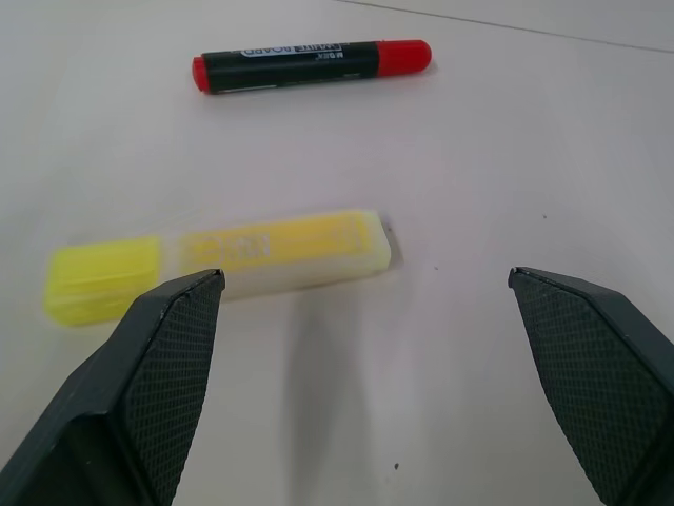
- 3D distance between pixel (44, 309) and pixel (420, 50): 20 centimeters
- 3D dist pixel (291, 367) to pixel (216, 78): 14 centimeters
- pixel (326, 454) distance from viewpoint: 11 centimeters
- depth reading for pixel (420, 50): 21 centimeters
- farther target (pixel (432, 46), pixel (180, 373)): Pixel (432, 46)
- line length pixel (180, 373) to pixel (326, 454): 6 centimeters
